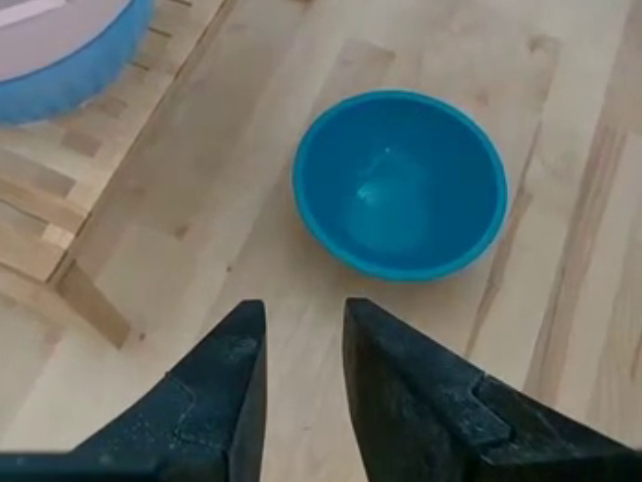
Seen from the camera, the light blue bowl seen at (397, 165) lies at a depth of 49.6 cm.
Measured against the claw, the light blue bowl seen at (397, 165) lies right.
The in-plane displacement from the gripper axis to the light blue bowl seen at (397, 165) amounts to 10.5 cm right and 6.5 cm down.
